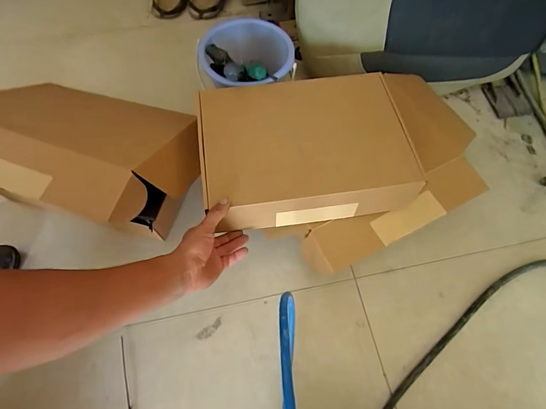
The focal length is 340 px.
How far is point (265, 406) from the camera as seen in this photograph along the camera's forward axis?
0.556 meters

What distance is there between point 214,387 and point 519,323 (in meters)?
0.570

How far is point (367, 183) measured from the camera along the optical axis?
573 mm

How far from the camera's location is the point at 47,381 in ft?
1.863

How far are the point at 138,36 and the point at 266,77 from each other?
20.72 inches

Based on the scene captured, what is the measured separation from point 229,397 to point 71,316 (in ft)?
1.136

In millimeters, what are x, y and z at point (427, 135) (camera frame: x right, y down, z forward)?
(350, -157, 762)

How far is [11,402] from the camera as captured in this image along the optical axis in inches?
21.61

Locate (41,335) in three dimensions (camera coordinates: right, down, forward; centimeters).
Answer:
(-20.9, 11.8, 30.3)

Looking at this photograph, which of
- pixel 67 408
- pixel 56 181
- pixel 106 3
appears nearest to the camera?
pixel 56 181

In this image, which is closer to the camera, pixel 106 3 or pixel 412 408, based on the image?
pixel 412 408

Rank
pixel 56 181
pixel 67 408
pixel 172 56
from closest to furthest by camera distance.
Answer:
pixel 56 181 < pixel 67 408 < pixel 172 56

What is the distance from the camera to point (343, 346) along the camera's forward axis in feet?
1.983

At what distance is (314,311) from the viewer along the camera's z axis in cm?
62.8

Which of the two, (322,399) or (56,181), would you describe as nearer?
(56,181)

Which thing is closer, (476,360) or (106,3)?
(476,360)

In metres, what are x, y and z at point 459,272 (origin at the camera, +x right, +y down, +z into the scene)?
(0.368, 0.135, 0.662)

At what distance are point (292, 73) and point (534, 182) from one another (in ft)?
1.947

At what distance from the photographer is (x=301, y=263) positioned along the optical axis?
649 millimetres

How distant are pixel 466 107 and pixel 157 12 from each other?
88.8 cm

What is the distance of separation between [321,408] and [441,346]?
238 millimetres

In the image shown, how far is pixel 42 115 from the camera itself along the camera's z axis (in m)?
0.665

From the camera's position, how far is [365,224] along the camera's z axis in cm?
60.1
